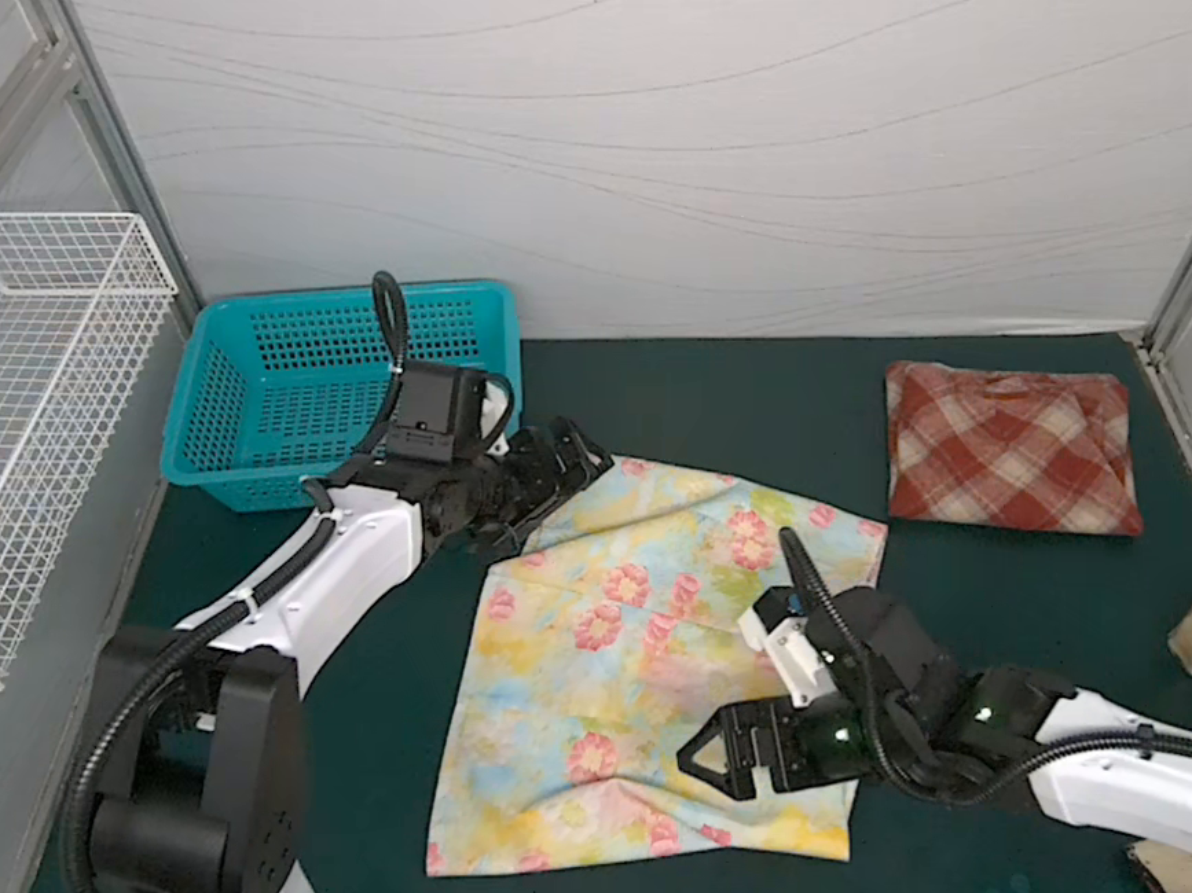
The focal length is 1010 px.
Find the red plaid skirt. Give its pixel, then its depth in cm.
(1016, 447), 110.7 cm
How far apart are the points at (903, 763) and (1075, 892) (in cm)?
32.8
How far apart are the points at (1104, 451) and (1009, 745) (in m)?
0.617
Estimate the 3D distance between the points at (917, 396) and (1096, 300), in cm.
29.9
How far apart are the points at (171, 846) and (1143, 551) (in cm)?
94.5
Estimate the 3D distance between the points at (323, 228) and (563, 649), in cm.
55.3
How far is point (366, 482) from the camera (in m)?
0.660
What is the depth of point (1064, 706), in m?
0.590
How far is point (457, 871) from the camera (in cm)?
82.5
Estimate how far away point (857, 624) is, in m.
0.628
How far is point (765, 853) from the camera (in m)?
0.805
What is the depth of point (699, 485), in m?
1.072
